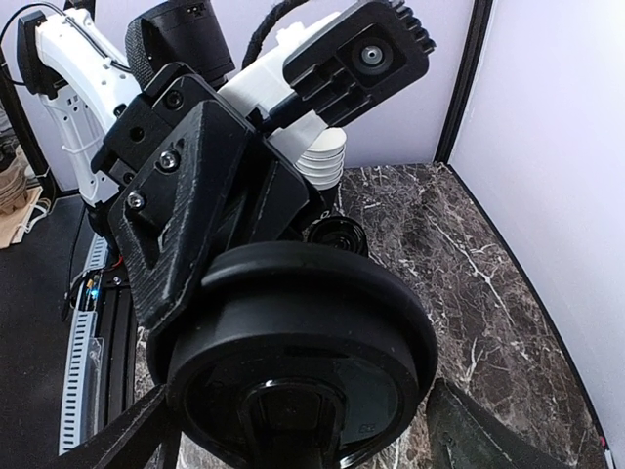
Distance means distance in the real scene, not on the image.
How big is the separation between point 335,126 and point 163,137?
0.070 meters

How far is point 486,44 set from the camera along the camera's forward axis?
1.915 ft

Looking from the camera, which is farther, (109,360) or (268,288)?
(109,360)

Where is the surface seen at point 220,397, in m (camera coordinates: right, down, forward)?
(-0.022, 0.042, 0.079)

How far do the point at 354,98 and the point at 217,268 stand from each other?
3.24 inches

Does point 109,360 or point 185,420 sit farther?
point 109,360

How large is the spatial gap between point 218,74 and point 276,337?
0.176 meters

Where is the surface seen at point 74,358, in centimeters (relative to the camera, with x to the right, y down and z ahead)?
(-36.7, 19.7, 42.6)

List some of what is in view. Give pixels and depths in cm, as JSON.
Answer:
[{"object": "black lid", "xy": [303, 343], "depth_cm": 6.7}]

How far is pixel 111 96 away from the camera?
23.7 centimetres

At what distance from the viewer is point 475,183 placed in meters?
0.729

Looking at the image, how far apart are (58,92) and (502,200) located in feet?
2.670

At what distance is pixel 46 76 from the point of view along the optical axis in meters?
0.290

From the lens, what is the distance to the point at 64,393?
0.384m

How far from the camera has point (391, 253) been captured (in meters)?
0.595

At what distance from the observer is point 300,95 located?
119 millimetres

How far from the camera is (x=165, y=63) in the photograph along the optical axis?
170mm

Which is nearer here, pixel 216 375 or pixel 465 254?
pixel 216 375
